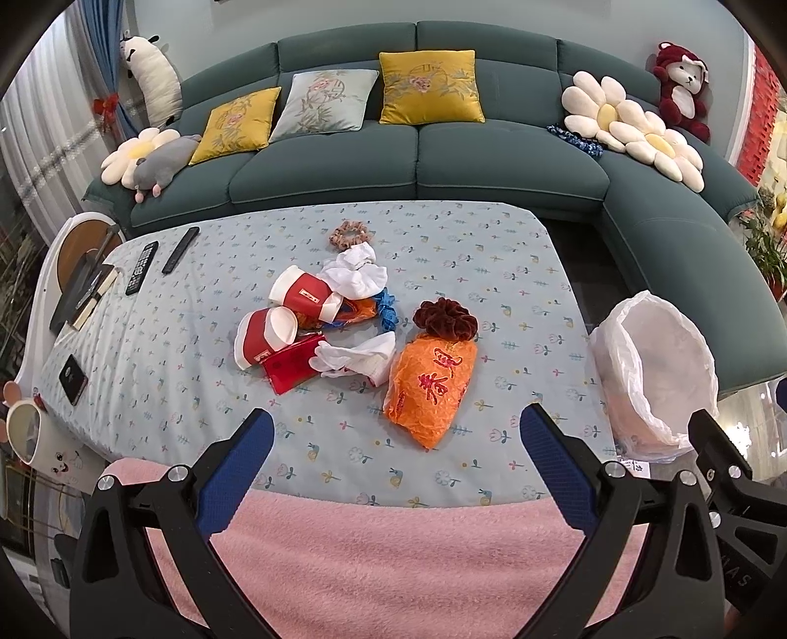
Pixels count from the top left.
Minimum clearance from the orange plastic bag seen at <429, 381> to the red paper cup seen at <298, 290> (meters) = 0.096
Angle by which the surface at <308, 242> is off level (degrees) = 0
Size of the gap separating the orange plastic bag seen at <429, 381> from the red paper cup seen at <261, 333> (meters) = 0.128
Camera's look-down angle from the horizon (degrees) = 52
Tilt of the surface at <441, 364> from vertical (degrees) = 75
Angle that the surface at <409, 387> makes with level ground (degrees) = 23
